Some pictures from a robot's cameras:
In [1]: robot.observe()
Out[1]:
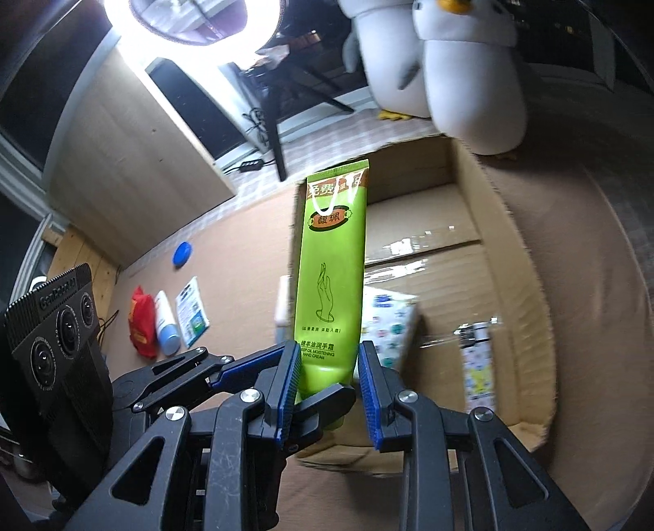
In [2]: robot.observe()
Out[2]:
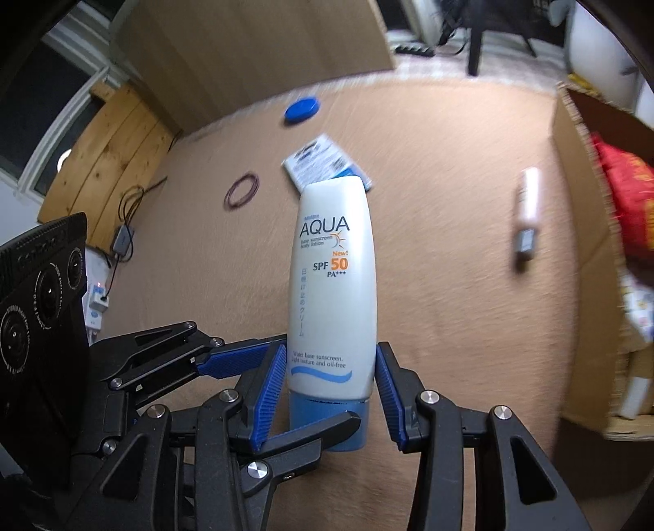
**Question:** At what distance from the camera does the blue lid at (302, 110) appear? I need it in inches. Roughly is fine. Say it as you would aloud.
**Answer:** eleven inches

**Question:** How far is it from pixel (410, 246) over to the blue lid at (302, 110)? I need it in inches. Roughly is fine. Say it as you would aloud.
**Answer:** ten inches

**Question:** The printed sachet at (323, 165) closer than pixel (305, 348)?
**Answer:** no

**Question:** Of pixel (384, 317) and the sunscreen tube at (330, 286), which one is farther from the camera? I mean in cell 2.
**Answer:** pixel (384, 317)

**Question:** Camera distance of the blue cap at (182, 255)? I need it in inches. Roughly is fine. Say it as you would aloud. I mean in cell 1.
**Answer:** seventeen inches

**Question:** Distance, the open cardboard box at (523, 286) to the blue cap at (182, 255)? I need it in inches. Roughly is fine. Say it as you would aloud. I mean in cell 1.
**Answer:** twenty inches

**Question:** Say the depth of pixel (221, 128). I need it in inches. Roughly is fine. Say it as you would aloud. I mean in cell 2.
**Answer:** sixteen inches

